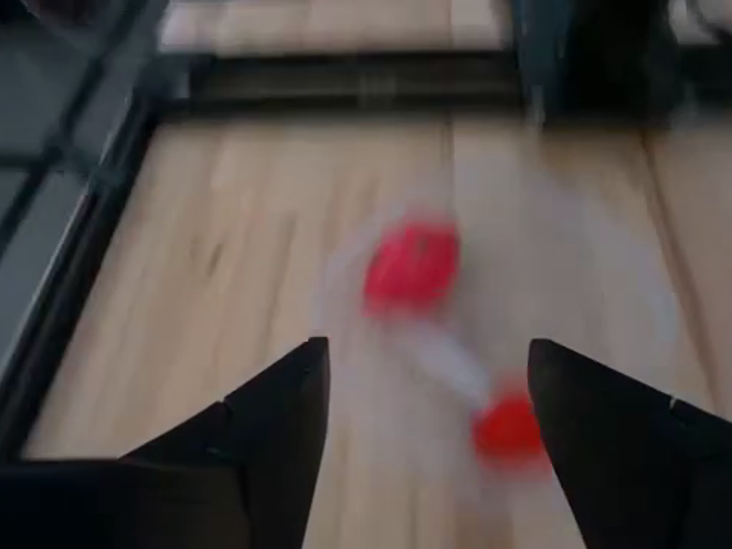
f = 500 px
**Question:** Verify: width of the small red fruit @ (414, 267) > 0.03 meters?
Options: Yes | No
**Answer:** Yes

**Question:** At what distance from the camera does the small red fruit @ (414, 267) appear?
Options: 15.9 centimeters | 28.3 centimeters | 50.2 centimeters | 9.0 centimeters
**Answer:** 28.3 centimeters

